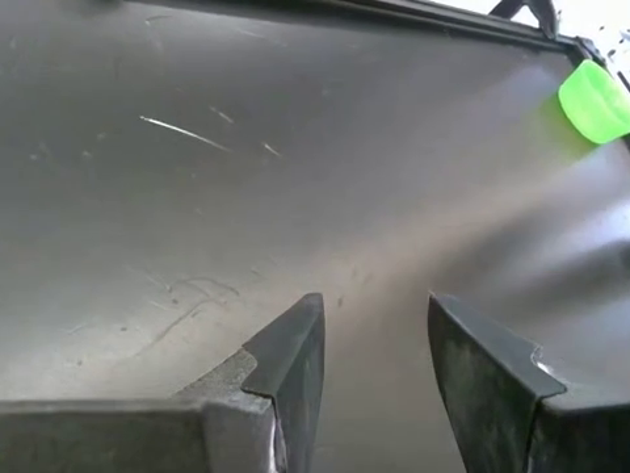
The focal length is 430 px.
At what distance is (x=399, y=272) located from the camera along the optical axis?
267 mm

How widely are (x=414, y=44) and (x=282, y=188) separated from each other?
0.240 meters

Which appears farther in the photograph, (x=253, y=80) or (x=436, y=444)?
(x=253, y=80)

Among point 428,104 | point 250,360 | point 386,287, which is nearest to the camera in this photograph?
point 250,360

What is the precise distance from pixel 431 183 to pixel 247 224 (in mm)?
153

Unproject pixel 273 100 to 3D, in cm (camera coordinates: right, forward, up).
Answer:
(-2.7, 28.8, 9.1)

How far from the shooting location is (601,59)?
0.574 metres

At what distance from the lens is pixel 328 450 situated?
200 millimetres

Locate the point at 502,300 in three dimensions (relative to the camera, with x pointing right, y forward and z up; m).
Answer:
(0.133, 0.295, -0.045)

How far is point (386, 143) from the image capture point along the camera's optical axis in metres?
0.318

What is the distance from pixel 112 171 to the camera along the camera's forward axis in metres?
0.218

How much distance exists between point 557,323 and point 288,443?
30.6 centimetres

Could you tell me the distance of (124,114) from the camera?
0.236 m

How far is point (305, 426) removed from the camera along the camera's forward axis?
79mm

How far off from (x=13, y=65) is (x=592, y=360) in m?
0.411

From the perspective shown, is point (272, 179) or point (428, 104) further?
point (428, 104)

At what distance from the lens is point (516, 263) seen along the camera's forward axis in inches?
12.56

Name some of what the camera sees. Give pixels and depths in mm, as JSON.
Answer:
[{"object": "smallest bright green bowl", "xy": [596, 100], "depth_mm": 450}]
